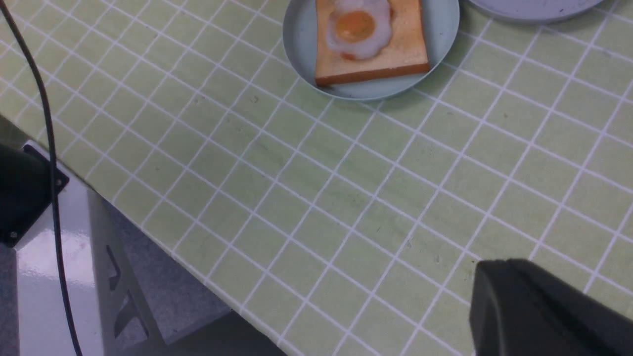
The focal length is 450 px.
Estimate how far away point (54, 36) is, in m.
0.593
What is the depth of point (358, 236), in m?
0.427
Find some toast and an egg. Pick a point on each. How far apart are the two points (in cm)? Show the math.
Toast: at (401, 60), depth ~ 45.0 cm
Egg: at (359, 22), depth ~ 46.7 cm
Gap in the image plane ~ 6.0 cm
Depth gap = 46.7 - 45.0 = 1.7 cm
Total distance = sqrt(gap in the image plane**2 + depth gap**2) = sqrt(6.0**2 + 1.7**2) = 6.2 cm
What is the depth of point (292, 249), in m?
0.436
